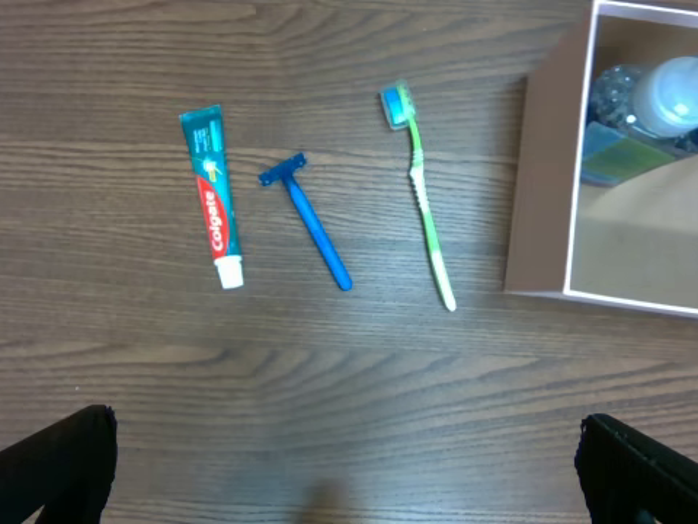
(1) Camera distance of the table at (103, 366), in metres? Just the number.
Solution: 0.369
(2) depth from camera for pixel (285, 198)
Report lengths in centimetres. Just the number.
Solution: 38.2
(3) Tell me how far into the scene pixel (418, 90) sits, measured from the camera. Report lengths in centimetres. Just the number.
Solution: 39.1
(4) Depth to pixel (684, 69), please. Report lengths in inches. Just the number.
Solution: 9.5
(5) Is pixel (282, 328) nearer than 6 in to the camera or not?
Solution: No
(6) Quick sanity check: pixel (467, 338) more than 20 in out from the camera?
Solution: No
